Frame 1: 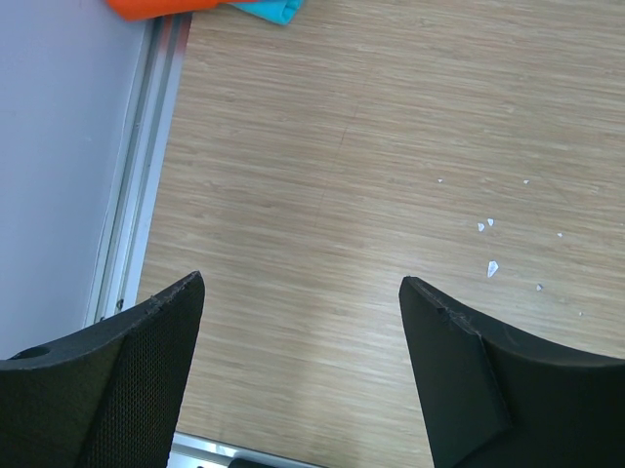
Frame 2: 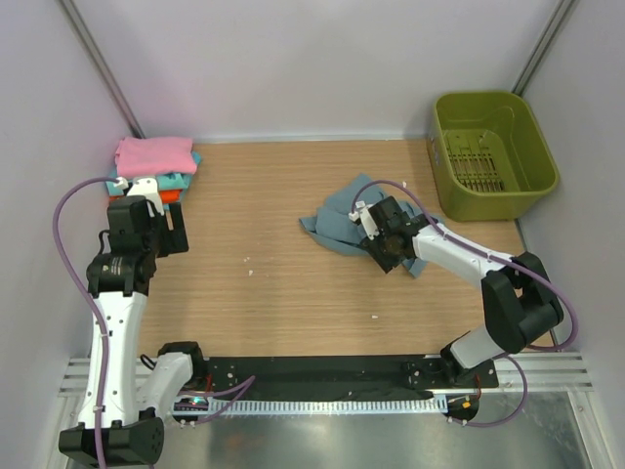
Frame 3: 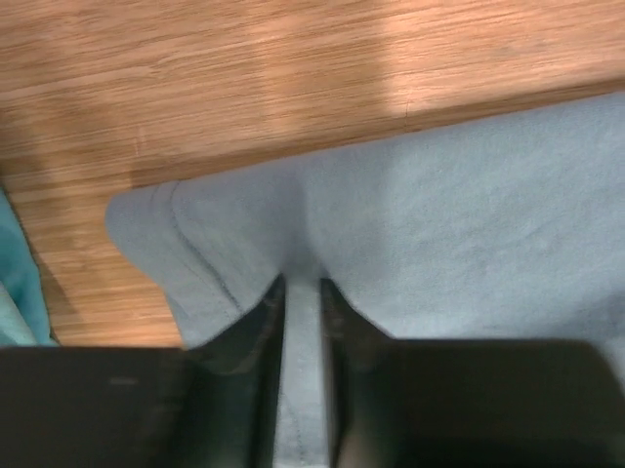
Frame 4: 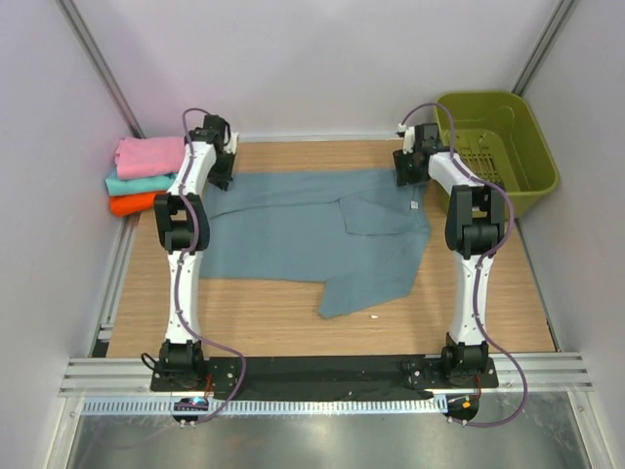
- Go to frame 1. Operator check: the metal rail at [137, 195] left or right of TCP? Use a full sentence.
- The side of the gripper that the metal rail at [137, 195] is on is the left.
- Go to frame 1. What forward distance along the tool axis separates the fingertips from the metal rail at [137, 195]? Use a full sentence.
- Only counting the approach direction, the metal rail at [137, 195] is forward of the fingertip plane by 223 millimetres.
